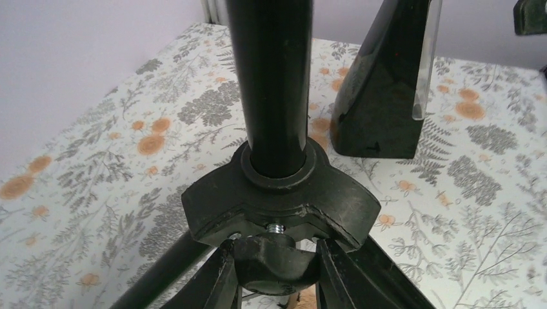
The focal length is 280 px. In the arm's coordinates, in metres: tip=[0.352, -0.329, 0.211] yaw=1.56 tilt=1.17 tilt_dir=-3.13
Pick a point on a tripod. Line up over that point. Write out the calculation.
Tripod: pixel (276, 199)
Spot straight below the gripper: (280, 254)
Gap right in the image ≈ 0.000 m
Gap up in the image ≈ 0.012 m
Image right, in the arm's axes = (cos(yaw), sin(yaw)) = (cos(1.56), sin(1.56)) = (0.011, 1.000)
Image up, in the arm's axes = (-sin(yaw), cos(yaw)) = (-1.000, 0.011)
Move = gap right × image right + gap up × image up = 0.000 × (0.011, 1.000) + 0.012 × (-1.000, 0.011) = (-0.012, 0.000) m
Target = tip + move = (0.352, -0.329) + (-0.012, 0.000) = (0.340, -0.329) m
Length of the move = √((-0.012)² + 0.000²) = 0.012 m
Lined up before the move (within 0.02 m)? 0.012 < 0.02, so yes
